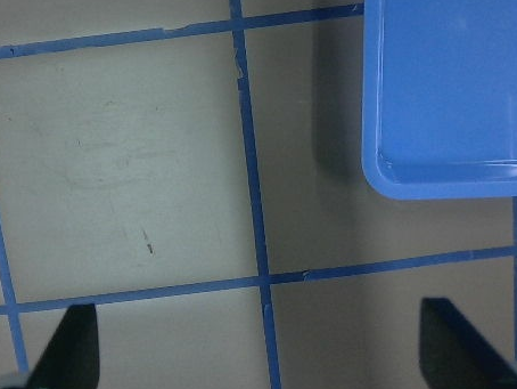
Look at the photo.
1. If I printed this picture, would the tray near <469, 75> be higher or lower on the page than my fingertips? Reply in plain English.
The tray near <469, 75> is higher in the picture.
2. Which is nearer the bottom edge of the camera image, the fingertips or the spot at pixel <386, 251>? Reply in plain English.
The fingertips are nearer the bottom of the camera image than the spot at pixel <386, 251>.
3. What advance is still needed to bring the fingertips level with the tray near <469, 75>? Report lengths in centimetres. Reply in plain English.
The axial distance from the jaws to the tray near <469, 75> is 31.3 centimeters.
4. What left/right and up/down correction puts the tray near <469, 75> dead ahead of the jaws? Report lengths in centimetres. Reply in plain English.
The horizontal and vertical correction to target the tray near <469, 75> is 20.9 centimeters right and 6.4 centimeters up.
